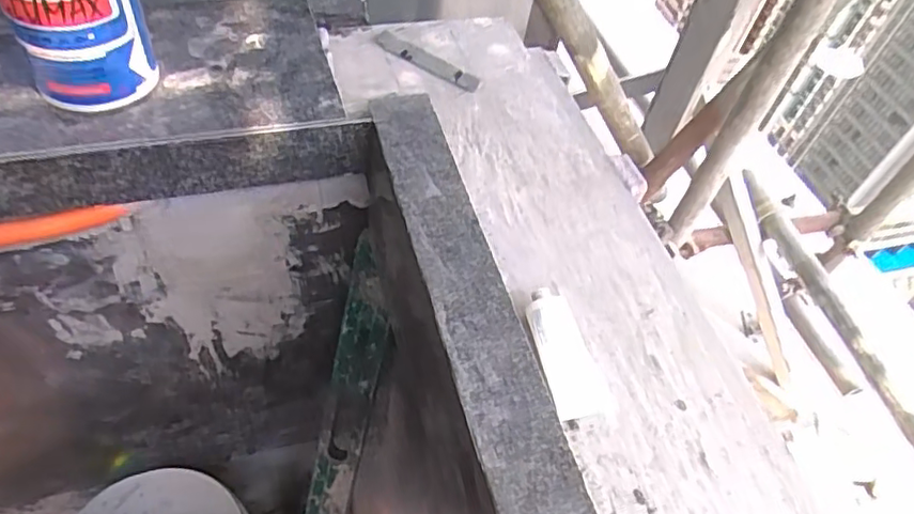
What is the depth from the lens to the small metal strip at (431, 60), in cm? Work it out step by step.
Opposite edges: (376, 35), (476, 89)
Real size across the view ≈ 11.7 cm
Size in pixels = sqrt((476 - 376)^2 + (89 - 35)^2) = 114 px
Focal length ≈ 640 px
Depth = focal length * real size / size in pixels = 640 * 11.7 / 114 = 65.7 cm
